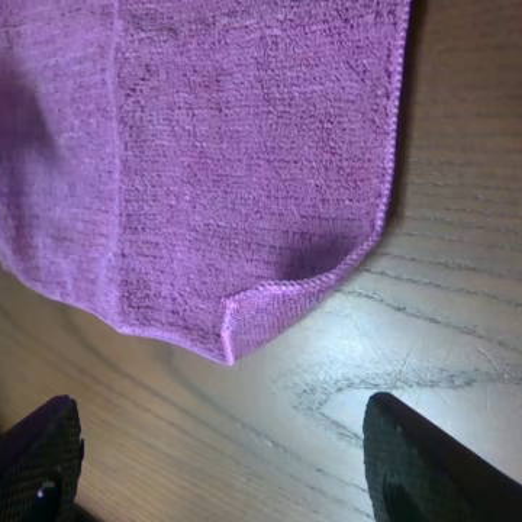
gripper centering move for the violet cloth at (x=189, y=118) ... Left: 0.6 inches / up: 1.5 inches.
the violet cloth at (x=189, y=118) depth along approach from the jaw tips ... 6.6 inches.
